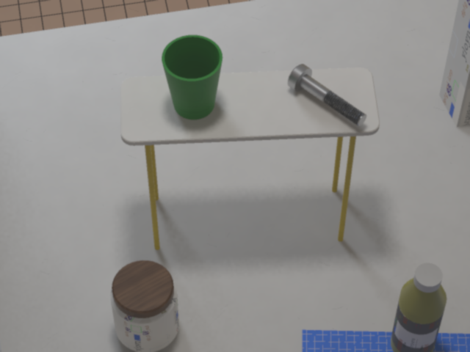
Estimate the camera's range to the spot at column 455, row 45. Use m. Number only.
1.63
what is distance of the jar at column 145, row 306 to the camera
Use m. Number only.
1.43
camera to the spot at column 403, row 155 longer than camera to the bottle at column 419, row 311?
yes
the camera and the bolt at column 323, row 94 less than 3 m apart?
yes
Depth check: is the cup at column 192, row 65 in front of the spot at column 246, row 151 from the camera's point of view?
yes
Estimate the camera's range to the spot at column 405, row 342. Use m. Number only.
1.46
